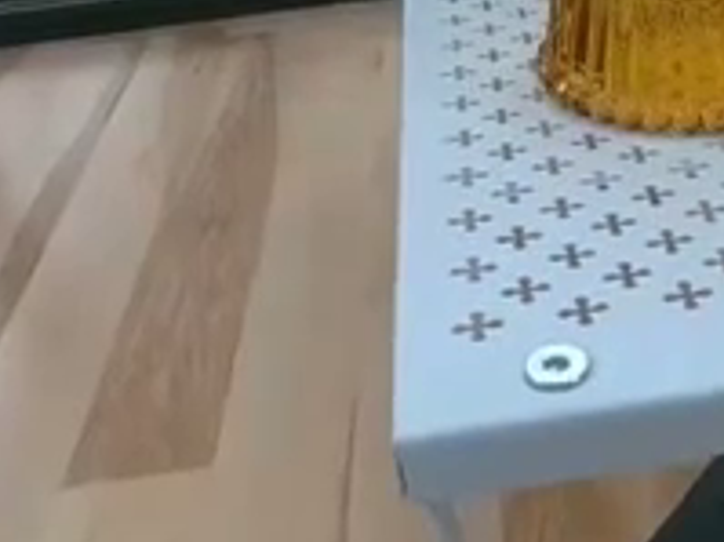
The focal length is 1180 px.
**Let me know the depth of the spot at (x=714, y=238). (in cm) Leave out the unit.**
18

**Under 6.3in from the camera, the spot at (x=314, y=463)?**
nope

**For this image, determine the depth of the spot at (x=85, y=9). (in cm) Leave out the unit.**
74

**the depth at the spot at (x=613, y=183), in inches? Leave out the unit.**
8

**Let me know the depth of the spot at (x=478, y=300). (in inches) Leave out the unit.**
7

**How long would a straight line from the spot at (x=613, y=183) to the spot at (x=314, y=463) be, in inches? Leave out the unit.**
8

